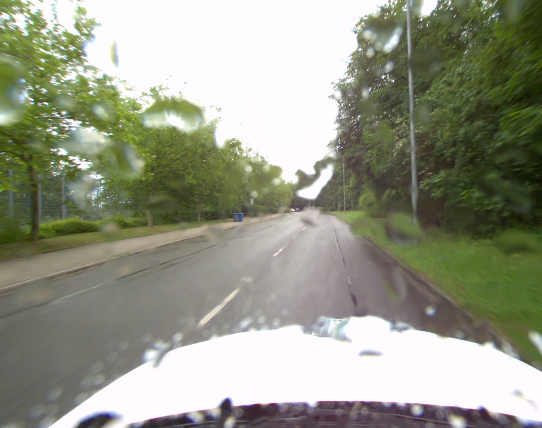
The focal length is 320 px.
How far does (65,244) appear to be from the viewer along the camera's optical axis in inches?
616

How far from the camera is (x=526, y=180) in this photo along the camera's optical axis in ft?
24.1

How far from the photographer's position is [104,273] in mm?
9230

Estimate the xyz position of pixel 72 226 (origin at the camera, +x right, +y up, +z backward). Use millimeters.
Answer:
(-12027, -753, -22568)

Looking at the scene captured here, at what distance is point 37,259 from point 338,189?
67.5 meters

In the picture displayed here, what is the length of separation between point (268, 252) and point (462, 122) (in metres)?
7.20

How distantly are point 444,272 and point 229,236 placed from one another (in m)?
14.4

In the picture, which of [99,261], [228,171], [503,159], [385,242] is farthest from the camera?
[228,171]

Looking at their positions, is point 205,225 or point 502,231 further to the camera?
point 205,225

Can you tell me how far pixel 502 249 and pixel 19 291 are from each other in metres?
10.4

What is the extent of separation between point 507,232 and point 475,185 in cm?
149

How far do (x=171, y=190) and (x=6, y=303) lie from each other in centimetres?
2721

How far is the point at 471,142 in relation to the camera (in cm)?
839

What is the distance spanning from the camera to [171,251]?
43.5 feet

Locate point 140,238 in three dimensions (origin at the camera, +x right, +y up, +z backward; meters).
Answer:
(-7.16, -1.32, -19.98)

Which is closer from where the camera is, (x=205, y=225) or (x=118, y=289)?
(x=118, y=289)

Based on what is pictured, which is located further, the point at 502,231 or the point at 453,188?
the point at 453,188

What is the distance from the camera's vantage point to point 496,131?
25.2 ft

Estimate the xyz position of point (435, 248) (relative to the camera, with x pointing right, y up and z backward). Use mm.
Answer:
(4308, -899, -7775)

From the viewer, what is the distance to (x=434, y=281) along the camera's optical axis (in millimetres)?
5429

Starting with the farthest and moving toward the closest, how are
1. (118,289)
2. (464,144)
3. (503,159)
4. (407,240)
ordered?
(407,240) → (464,144) → (503,159) → (118,289)

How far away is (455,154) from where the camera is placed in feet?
28.5

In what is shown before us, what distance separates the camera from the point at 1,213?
1801 cm
